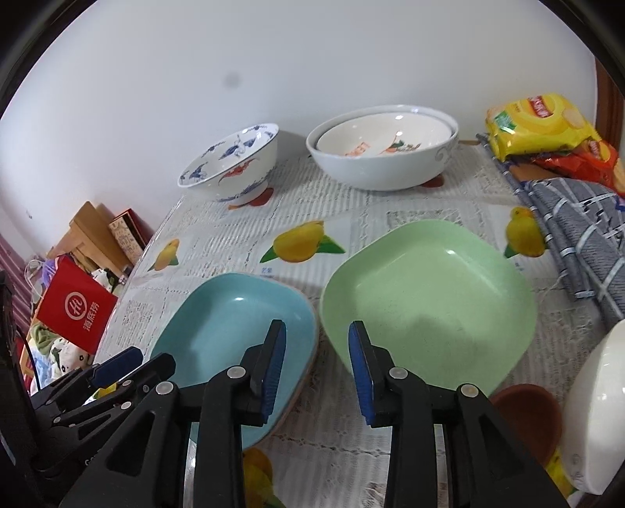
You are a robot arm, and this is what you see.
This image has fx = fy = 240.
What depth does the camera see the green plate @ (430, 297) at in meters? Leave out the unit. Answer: 0.178
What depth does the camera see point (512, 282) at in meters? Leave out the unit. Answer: 0.144
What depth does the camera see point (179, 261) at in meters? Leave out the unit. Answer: 0.316
